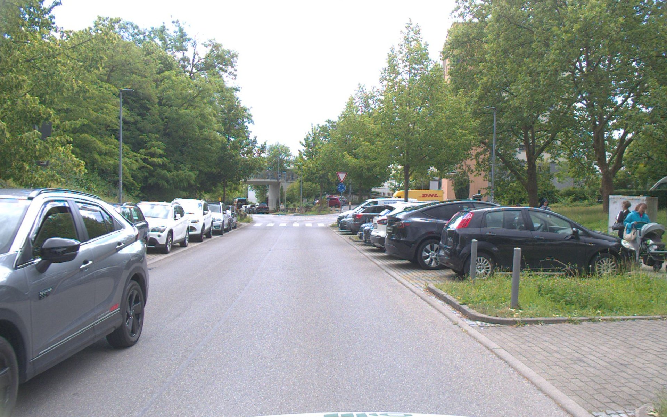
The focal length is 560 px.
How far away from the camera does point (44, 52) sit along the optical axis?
905 centimetres

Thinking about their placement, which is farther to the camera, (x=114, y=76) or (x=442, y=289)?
(x=114, y=76)

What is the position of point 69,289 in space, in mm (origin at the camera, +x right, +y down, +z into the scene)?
(-2210, 656, 4600)

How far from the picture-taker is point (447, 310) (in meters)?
8.13

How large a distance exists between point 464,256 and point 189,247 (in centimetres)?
1236

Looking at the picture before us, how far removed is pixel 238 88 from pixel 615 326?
4454 centimetres

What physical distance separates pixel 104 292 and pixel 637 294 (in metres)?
7.19

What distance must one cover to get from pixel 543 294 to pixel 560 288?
0.26 metres

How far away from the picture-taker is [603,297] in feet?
26.1

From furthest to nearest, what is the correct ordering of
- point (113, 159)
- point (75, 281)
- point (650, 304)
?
point (113, 159) > point (650, 304) > point (75, 281)

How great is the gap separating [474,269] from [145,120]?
33.8 metres

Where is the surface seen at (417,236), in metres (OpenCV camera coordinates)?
(1.87, 0.70, 13.45)

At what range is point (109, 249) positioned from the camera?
219 inches

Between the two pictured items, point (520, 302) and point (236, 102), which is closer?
point (520, 302)

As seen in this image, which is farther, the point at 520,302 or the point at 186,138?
the point at 186,138

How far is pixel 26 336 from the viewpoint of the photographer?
3.97 meters

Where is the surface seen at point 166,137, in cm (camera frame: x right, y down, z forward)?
(-1164, -435, 3796)

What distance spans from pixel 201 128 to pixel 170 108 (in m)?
4.63

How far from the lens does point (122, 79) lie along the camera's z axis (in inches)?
1363

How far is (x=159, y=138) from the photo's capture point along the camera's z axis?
3477 cm

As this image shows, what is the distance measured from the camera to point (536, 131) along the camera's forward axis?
139 ft

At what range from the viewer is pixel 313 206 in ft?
258

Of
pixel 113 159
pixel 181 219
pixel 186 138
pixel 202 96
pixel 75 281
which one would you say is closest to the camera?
pixel 75 281
